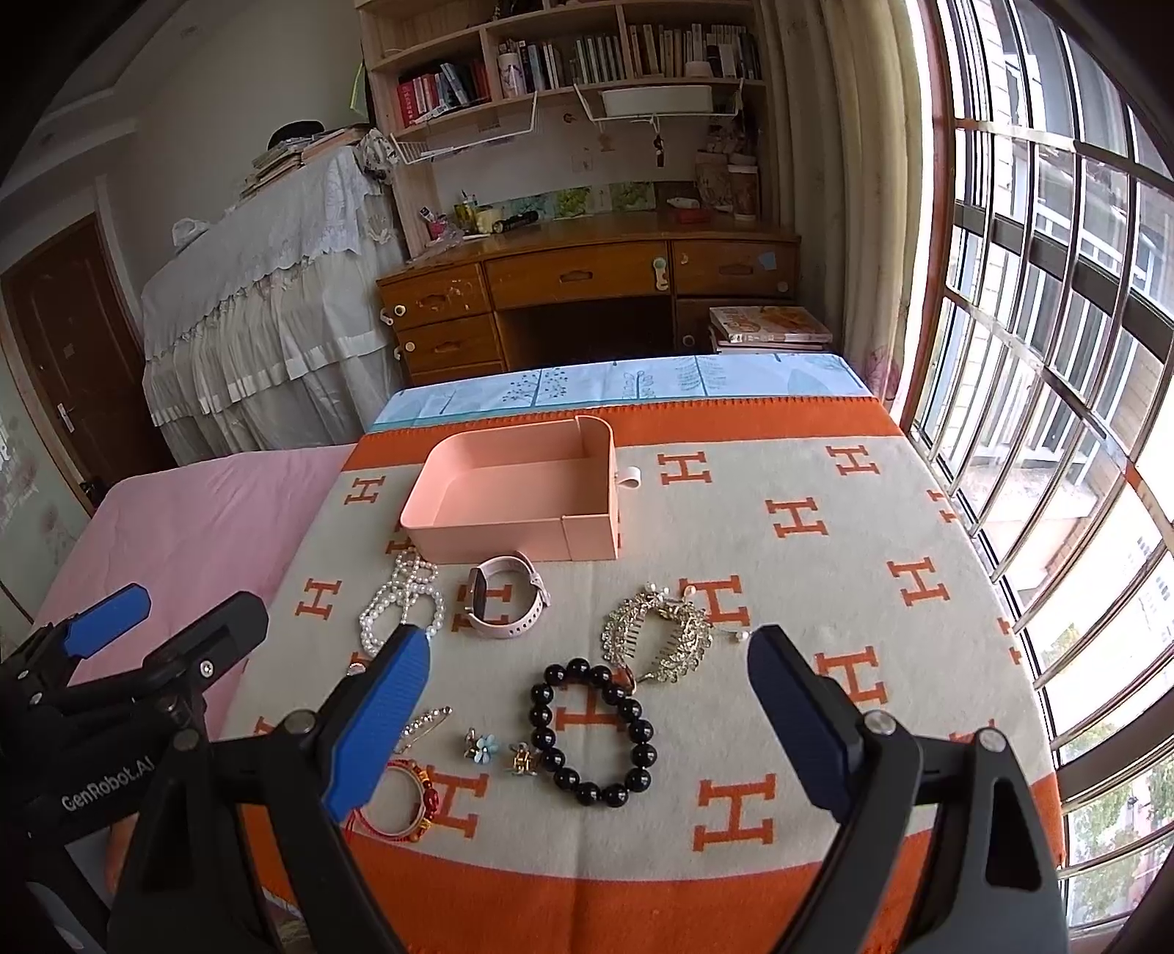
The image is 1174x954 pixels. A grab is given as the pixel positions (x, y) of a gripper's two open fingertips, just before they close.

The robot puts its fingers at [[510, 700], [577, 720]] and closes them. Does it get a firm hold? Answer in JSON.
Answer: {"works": true}

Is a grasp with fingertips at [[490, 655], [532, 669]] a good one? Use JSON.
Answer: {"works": false, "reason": "misses"}

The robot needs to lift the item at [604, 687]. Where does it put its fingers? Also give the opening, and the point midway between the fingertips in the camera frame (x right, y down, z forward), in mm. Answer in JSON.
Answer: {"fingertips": [[602, 728], [656, 700]], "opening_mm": 38, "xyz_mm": [25, 129, 256]}

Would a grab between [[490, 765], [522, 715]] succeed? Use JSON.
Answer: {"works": false, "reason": "slips"}

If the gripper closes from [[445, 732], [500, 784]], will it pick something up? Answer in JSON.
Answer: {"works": true}

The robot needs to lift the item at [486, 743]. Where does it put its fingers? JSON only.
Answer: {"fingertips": [[462, 782], [499, 716]]}

